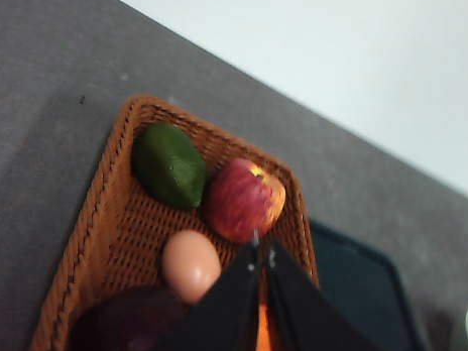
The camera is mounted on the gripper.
What is the length of the green avocado-like fruit at its widest or tallest, whichever is longer?
A: 173 mm
B: 37 mm
C: 80 mm
C: 80 mm
Measured side to side, is the red apple larger than 130 mm?
A: Yes
B: No
B: No
How broad is the green avocado-like fruit?
A: 31 mm
B: 56 mm
B: 56 mm
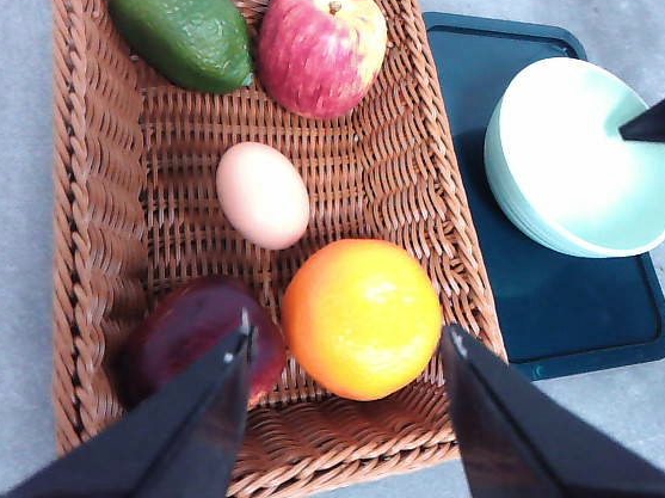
Measured side to side, is the egg larger than 40 mm?
A: No
B: Yes
B: Yes
How broad is the orange?
A: 609 mm
B: 74 mm
C: 149 mm
D: 302 mm
B: 74 mm
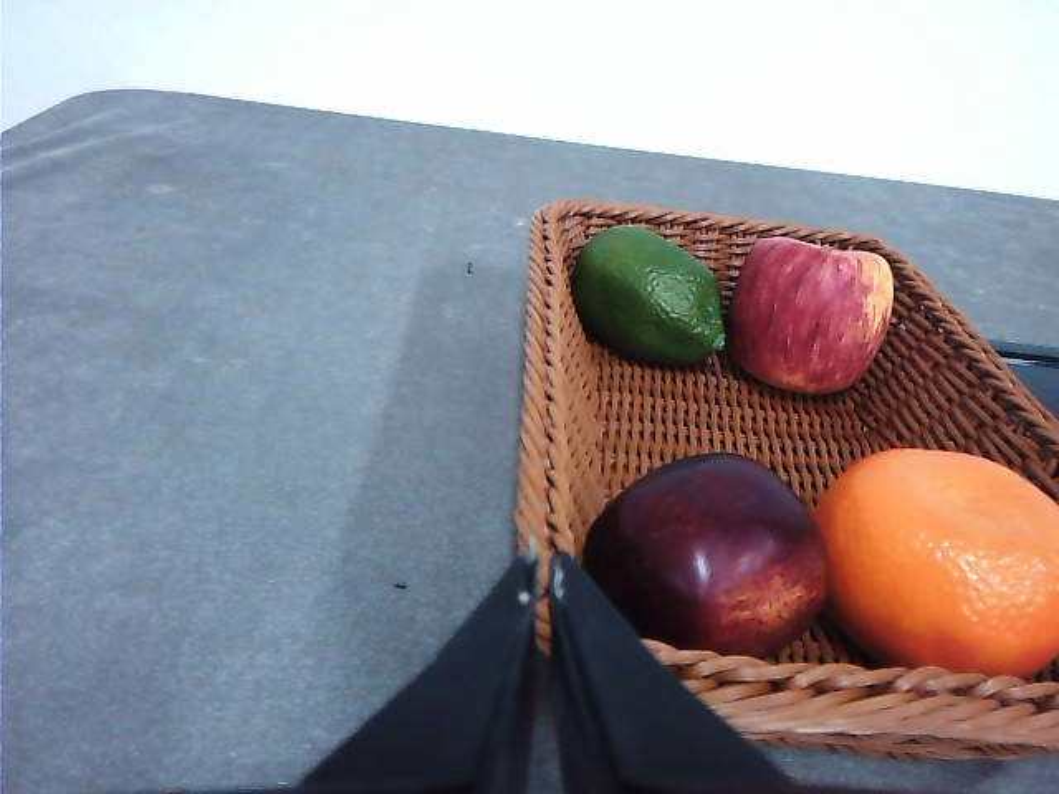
Measured side to side, is the green lime-like fruit larger than 25 mm?
A: Yes
B: No
A: Yes
